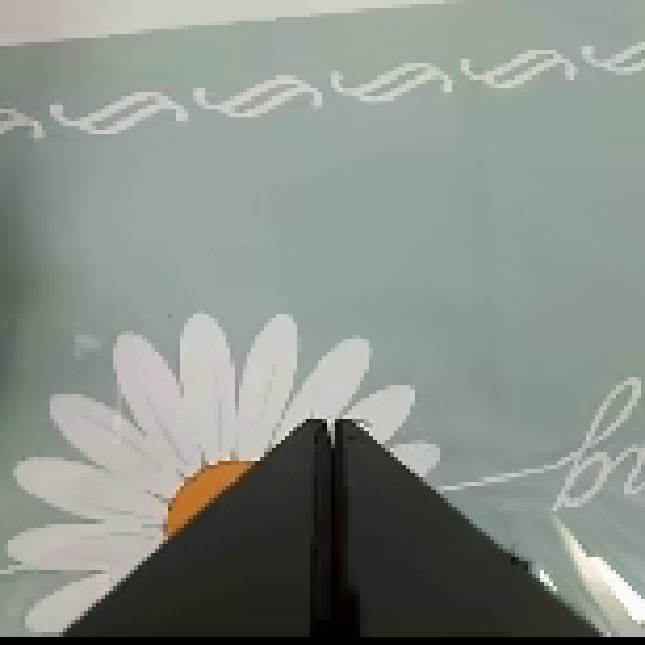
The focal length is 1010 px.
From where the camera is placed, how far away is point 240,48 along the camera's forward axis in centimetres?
25.2

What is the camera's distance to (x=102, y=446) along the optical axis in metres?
0.27

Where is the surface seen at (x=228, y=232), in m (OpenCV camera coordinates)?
(-0.024, -0.023, 0.262)

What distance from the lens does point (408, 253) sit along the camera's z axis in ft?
0.89

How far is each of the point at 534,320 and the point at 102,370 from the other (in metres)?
0.12

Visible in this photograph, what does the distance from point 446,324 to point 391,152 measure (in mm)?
50

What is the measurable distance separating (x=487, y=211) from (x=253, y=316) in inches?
2.76

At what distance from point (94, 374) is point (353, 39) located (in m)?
0.11

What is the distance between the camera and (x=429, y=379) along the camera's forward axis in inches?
11.09

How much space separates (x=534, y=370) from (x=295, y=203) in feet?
0.28

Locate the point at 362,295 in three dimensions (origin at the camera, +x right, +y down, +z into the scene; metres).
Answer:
(0.011, -0.007, 0.273)

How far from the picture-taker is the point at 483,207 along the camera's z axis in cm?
27.4

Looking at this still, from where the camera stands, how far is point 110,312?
0.26 metres

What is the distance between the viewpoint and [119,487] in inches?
10.65

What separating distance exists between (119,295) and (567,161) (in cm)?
12.7

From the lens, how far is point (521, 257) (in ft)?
0.92

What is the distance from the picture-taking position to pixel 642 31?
0.27 meters

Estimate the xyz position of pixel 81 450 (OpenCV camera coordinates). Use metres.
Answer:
(-0.063, 0.034, 0.266)
